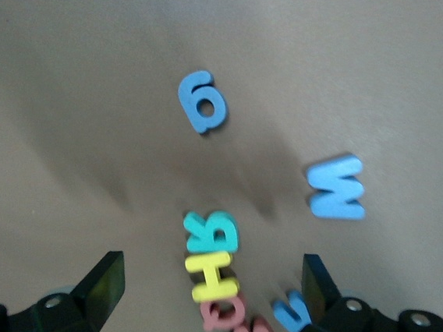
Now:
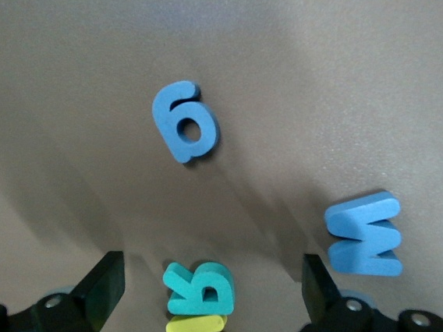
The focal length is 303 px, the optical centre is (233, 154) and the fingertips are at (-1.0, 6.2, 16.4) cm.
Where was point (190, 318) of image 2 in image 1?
[204, 254]
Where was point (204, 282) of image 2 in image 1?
[215, 226]
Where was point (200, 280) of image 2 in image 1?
[212, 225]
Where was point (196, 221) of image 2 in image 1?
[209, 178]
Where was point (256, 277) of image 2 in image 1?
[255, 221]
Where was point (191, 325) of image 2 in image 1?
[205, 260]
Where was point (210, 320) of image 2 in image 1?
[219, 256]
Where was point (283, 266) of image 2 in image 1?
[274, 213]
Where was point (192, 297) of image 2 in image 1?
[205, 238]
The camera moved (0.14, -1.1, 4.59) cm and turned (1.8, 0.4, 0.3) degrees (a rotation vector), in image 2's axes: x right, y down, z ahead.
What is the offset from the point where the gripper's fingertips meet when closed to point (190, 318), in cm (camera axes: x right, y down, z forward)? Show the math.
Same point in image 1: (204, 254)
Lens distortion: small
Without the rotation = (204, 254) rotated by (-1.8, -0.4, -0.3) degrees = (202, 265)
Parallax in y = 265 - 318 = -53 px
Pixels from centre = 265 - 154 = 111 px
Depth = (focal length × move down - pixels from centre × move ahead) / parallax = (303 × (-1.1) - 111 × 4.59) / (-53) = (-333.3 - 509.49) / (-53) = -842.79 / (-53) = 15.9 cm
Right of the camera = (x - centre x) × depth / focal length = (190 - 233) × 15.9 / 303 = -2.3 cm
Down from the camera = (y - centre y) × depth / focal length = (318 - 154) × 15.9 / 303 = 8.6 cm
Offset = (right, down, depth) - fingertips = (-2.3, 8.6, 15.9) - (-1.0, 6.2, 16.4) = (-1.3, 2.4, -0.5) cm
Between the fingers? no
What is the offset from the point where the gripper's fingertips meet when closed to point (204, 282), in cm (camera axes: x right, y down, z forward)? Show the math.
Same point in image 1: (215, 226)
Lens distortion: small
Without the rotation = (215, 226) rotated by (-1.8, -0.4, -0.3) degrees = (213, 236)
Parallax in y = 236 - 282 = -46 px
Pixels from centre = 236 - 154 = 82 px
Depth = (focal length × move down - pixels from centre × move ahead) / parallax = (303 × (-1.1) - 82 × 4.59) / (-46) = (-333.3 - 376.38) / (-46) = -709.68 / (-46) = 15.4 cm
Right of the camera = (x - centre x) × depth / focal length = (204 - 233) × 15.4 / 303 = -1.5 cm
Down from the camera = (y - centre y) × depth / focal length = (282 - 154) × 15.4 / 303 = 6.5 cm
Offset = (right, down, depth) - fingertips = (-1.5, 6.5, 15.4) - (-1.0, 6.2, 16.4) = (-0.5, 0.3, -1.0) cm
Between the fingers? yes
